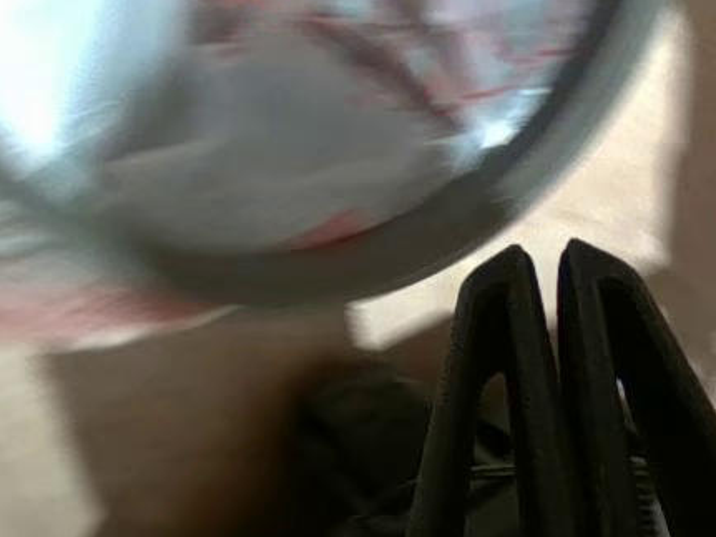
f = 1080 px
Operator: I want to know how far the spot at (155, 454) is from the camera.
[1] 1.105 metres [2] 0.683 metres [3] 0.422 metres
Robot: [2]
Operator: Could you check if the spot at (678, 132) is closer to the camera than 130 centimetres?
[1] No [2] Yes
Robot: [2]
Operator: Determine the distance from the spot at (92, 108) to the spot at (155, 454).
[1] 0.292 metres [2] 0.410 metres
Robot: [2]
